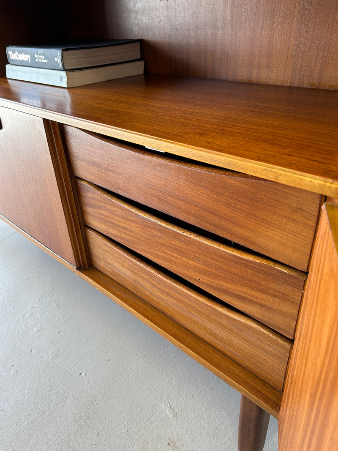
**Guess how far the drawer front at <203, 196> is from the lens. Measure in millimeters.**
Approx. 744 mm.

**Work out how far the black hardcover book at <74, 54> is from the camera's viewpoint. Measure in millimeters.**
Approx. 991 mm.

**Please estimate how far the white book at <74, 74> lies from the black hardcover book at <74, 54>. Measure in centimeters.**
Approx. 3.9 cm.

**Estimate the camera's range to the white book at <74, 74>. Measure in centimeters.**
Approx. 100.7 cm.

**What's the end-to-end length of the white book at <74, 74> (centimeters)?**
Approx. 29.0 cm.

